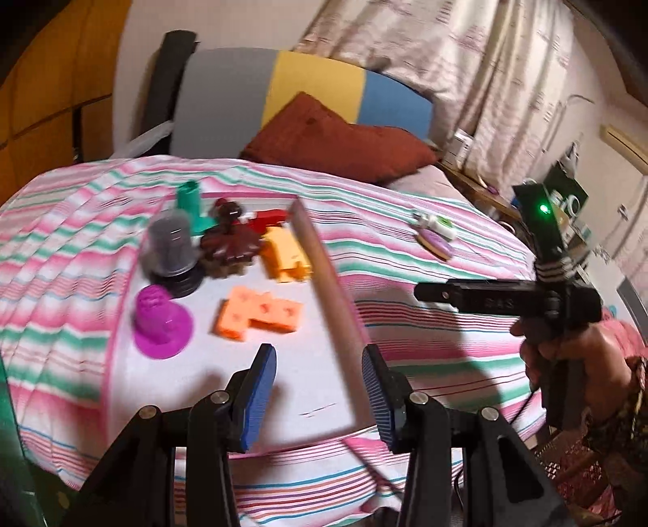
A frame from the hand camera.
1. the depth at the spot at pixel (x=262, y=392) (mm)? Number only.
88
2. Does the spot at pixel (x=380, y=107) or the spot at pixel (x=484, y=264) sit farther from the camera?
spot at pixel (x=380, y=107)
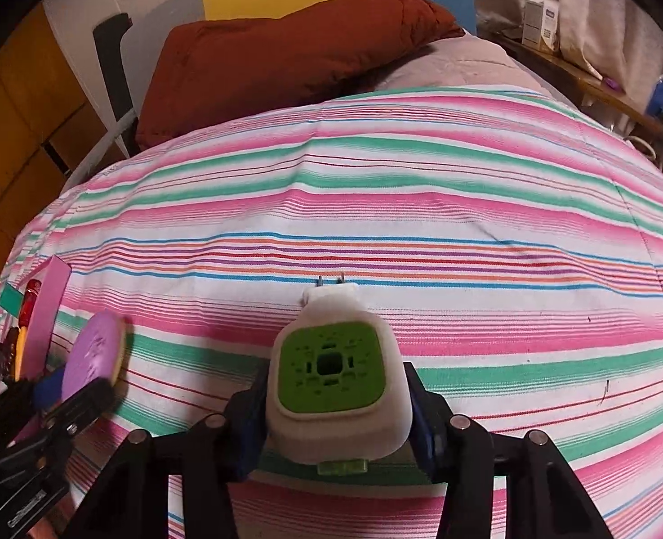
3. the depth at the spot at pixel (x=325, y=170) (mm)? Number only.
203
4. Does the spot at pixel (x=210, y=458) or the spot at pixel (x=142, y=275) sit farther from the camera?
spot at pixel (x=142, y=275)
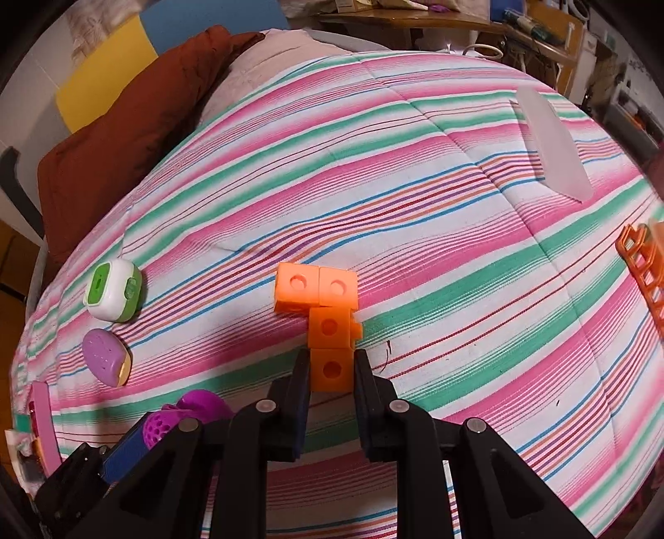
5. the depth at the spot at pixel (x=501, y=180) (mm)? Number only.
146
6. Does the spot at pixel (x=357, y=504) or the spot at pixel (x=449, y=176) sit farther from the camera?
spot at pixel (x=449, y=176)
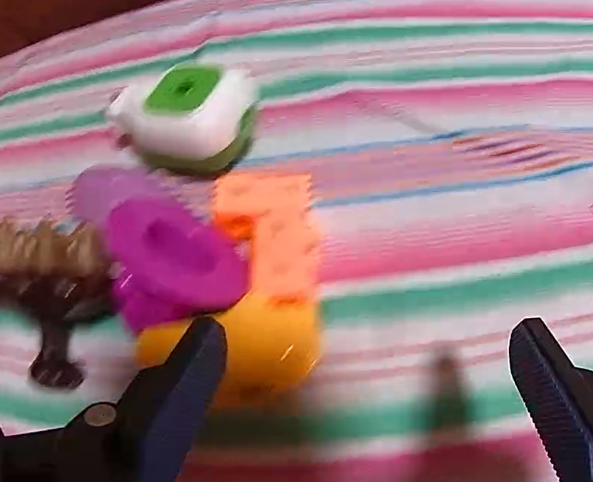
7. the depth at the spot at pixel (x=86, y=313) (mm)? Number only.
172
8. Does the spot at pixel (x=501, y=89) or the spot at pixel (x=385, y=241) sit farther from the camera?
spot at pixel (x=501, y=89)
